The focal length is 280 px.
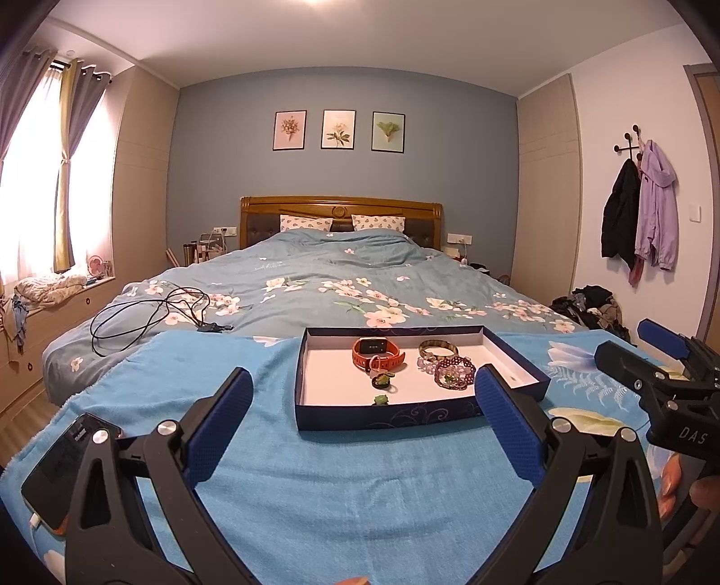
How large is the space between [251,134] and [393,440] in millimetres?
2724

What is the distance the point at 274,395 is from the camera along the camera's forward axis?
28.2 cm

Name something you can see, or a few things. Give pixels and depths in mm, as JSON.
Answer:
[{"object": "bed", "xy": [315, 486], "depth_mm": 174}]

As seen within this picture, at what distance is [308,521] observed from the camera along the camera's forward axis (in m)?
0.140

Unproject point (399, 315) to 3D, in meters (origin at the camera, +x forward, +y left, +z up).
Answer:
(0.725, -0.095, -0.068)

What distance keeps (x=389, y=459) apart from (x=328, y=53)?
2745 mm

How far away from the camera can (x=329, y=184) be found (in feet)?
7.628

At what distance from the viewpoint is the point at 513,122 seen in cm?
218.8

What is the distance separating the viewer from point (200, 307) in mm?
807

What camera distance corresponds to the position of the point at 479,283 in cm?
126.6

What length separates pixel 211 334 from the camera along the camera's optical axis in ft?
1.353

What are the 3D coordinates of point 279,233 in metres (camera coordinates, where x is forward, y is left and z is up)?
(2.089, 0.660, 0.446)

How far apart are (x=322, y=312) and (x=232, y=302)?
0.411 meters

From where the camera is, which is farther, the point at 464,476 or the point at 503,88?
the point at 503,88

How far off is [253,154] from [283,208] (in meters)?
0.643

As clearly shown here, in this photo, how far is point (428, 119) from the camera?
218.9cm

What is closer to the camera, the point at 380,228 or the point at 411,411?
the point at 411,411

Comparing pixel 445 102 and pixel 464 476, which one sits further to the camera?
pixel 445 102
